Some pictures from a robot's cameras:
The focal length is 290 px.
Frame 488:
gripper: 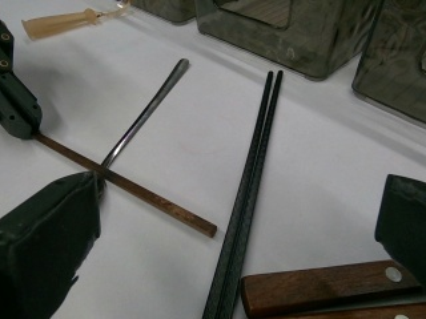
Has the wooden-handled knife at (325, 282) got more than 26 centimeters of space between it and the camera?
no
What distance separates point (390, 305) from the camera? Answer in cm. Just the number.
11.3
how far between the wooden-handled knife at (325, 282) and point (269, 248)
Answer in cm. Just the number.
2.9
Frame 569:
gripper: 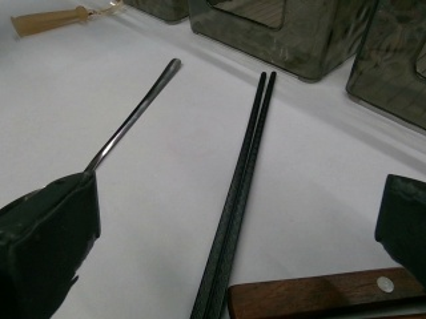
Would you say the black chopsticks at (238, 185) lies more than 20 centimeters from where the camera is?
no
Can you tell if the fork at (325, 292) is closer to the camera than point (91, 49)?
yes
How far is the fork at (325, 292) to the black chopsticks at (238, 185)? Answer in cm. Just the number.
6.7
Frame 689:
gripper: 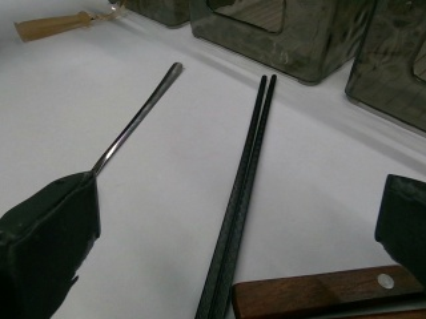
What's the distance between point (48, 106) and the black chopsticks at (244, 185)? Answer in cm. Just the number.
17.9
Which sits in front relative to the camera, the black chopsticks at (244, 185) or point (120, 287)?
point (120, 287)
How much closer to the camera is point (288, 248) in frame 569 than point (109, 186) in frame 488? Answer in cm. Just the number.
3.7
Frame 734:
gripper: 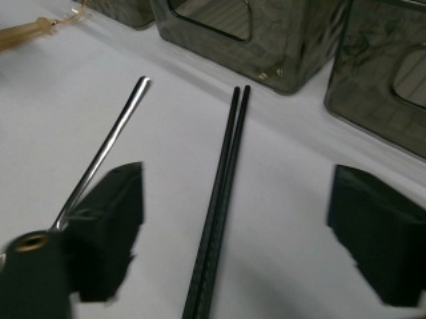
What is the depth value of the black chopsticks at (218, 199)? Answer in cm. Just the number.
16.3
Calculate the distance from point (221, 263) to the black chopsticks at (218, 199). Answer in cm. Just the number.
3.5
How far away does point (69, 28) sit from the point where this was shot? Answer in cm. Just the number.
31.3
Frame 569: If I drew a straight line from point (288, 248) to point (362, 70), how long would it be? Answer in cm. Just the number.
12.6
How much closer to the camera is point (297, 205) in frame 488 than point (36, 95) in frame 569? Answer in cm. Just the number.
8.7
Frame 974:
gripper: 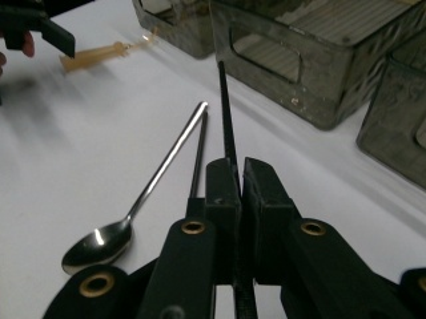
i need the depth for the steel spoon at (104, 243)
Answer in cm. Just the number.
18.7
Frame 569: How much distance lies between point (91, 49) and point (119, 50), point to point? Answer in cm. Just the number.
3.1
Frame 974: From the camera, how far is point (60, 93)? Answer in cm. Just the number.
33.7
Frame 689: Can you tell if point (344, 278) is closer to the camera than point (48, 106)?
yes
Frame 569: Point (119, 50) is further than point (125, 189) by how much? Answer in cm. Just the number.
11.4
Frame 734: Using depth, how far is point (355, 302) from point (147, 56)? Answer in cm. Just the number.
23.7
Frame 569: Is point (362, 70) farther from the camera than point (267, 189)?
yes
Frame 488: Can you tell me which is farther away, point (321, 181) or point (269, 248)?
point (321, 181)
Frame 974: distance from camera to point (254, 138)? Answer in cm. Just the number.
24.8
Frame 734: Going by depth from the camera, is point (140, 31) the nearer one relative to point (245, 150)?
no
